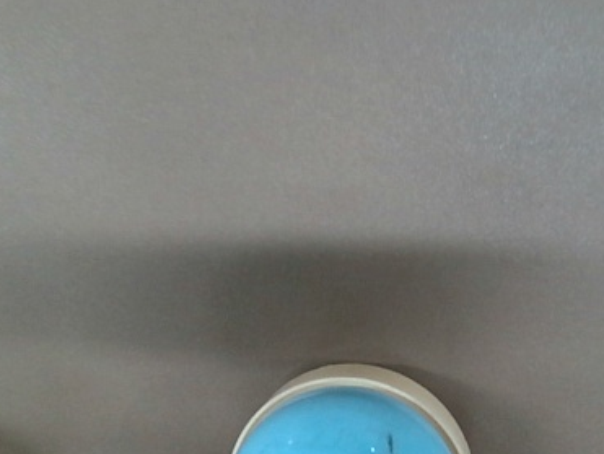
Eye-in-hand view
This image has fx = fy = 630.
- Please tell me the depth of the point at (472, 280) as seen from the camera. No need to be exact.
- 16 centimeters.
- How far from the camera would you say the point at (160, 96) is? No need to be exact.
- 18 centimeters.
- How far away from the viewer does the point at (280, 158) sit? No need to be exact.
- 17 centimeters.
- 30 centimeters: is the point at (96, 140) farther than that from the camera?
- No.
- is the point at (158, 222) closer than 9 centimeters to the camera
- No.
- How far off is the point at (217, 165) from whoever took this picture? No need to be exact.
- 18 centimeters.
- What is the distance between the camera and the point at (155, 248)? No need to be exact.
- 18 centimeters.
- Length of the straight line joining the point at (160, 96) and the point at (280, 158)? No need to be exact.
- 4 centimeters.
